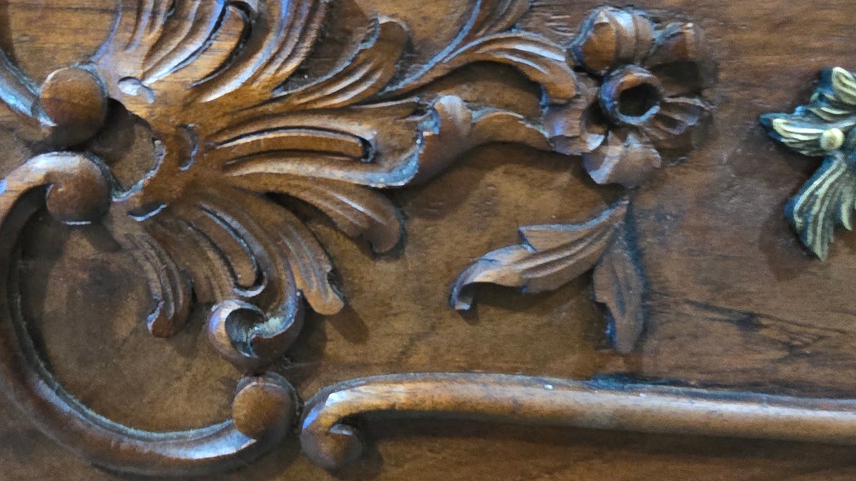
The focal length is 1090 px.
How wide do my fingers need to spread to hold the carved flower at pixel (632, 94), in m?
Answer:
About 0.032 m across.
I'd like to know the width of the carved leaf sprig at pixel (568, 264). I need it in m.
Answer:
Approximately 0.036 m.
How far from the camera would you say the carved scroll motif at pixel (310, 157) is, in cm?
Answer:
That's 23.3 cm.
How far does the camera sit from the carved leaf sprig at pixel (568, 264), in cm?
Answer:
23.5 cm or so.
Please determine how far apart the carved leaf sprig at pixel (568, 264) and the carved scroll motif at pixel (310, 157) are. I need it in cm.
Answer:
About 6.0 cm apart.
